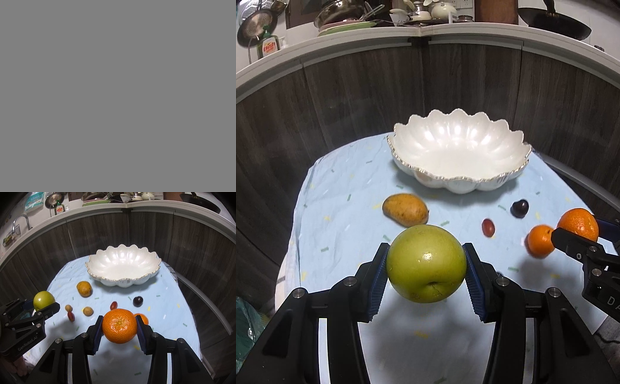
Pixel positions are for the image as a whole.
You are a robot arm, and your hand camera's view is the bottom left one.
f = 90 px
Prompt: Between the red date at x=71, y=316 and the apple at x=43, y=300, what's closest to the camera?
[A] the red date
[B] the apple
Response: B

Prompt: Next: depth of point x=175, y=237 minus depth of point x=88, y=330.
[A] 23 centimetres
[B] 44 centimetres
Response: A

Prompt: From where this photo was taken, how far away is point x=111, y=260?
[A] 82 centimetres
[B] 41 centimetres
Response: B

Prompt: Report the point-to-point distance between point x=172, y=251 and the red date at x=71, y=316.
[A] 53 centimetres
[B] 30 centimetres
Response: A

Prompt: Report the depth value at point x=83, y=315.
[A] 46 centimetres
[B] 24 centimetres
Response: B

